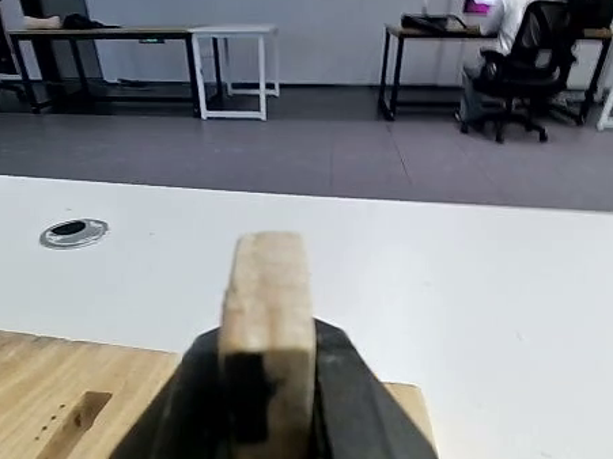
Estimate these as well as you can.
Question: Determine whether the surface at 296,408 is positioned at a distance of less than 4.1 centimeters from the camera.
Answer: no

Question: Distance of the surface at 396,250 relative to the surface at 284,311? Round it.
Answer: 26 centimeters

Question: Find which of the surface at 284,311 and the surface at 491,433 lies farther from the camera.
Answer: the surface at 491,433

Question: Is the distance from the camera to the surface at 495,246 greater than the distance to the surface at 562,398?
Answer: yes

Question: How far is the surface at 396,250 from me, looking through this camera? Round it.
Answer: 32 centimeters

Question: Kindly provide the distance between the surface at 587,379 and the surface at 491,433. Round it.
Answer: 7 centimeters

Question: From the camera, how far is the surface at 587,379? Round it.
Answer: 21 centimeters

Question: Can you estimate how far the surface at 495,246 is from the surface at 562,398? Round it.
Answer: 14 centimeters

